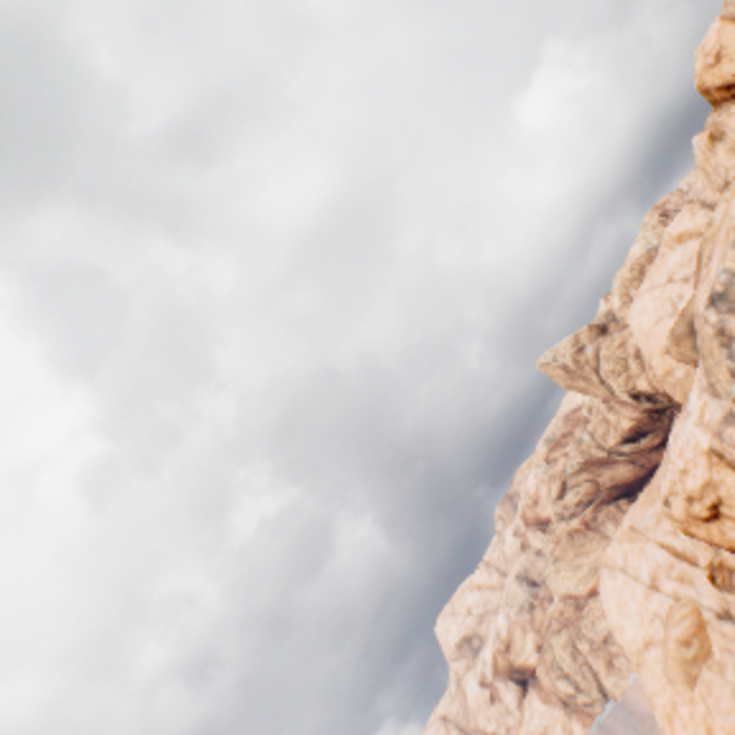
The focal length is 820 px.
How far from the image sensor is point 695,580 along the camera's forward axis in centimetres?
5445

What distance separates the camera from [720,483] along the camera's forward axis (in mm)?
36710

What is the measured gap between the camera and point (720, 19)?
50784 mm

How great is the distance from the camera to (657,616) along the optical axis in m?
58.9

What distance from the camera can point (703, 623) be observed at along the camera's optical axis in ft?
182

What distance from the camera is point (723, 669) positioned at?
54.7 metres

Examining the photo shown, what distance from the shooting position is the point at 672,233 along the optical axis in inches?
2406

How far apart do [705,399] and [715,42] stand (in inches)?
1121

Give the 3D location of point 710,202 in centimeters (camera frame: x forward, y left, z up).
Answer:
(5784, -2591, 1245)

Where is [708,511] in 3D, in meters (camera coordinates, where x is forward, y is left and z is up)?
(38.24, -16.31, -6.48)

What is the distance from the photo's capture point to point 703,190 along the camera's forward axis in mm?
58695

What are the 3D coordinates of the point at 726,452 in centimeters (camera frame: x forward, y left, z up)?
(3548, -1606, -352)

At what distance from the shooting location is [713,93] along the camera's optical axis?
51832 millimetres
